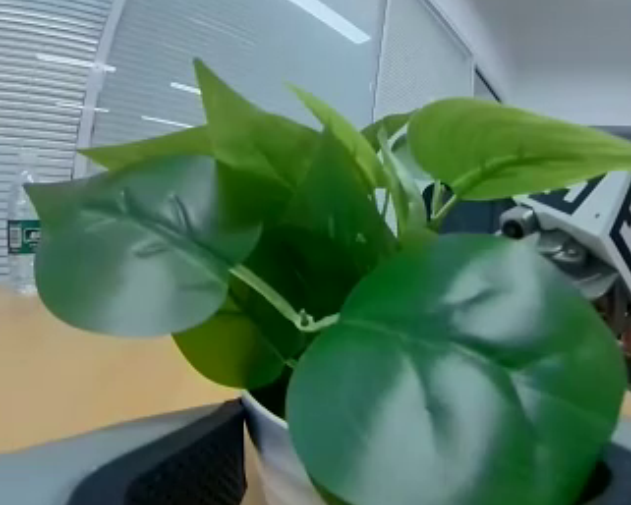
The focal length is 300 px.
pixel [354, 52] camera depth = 124.6 cm
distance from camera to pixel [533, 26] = 200.0 cm
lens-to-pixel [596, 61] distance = 180.1 cm
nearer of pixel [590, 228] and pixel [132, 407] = pixel [590, 228]
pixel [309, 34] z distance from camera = 108.1 cm
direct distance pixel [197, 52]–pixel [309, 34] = 48.8 cm
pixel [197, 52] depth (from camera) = 84.7 cm
